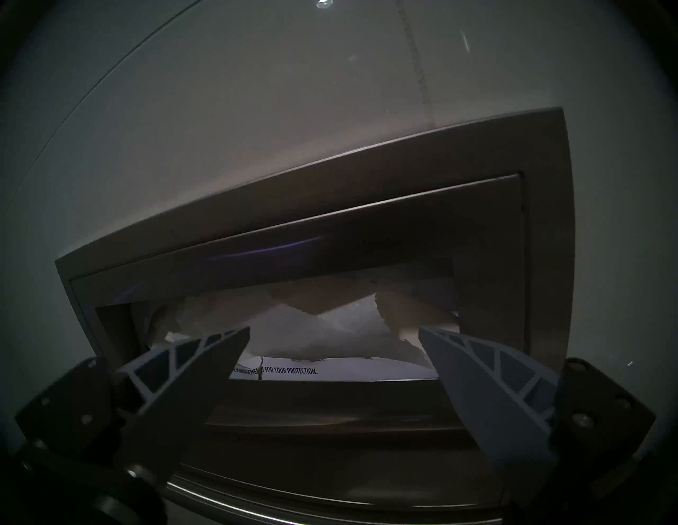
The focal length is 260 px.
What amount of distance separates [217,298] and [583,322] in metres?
0.246

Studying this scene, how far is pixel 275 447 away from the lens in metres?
0.237

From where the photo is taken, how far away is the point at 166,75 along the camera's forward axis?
0.135 metres

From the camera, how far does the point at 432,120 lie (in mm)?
112

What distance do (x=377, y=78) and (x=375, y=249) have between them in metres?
0.082

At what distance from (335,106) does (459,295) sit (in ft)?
0.374

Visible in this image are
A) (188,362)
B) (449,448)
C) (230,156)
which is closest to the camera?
(188,362)

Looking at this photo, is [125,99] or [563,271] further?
[125,99]

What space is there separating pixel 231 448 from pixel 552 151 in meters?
0.361

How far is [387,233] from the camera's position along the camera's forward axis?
128 mm

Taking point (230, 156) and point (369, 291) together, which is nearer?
point (230, 156)

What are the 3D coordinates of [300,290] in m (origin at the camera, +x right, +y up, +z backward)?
(-0.024, -0.021, -0.178)

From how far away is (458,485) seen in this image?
18.5 cm

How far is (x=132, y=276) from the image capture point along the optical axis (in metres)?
0.188

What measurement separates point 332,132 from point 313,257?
0.216ft

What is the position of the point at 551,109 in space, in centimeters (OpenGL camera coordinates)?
(9.5, 6.7, -9.3)

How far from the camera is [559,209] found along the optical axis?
103 millimetres

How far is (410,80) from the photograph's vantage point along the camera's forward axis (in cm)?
10.9

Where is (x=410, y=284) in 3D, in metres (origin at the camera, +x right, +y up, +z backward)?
(0.047, -0.015, -0.160)

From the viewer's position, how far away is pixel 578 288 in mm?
116

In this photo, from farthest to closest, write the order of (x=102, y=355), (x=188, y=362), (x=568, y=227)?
(x=102, y=355) → (x=568, y=227) → (x=188, y=362)
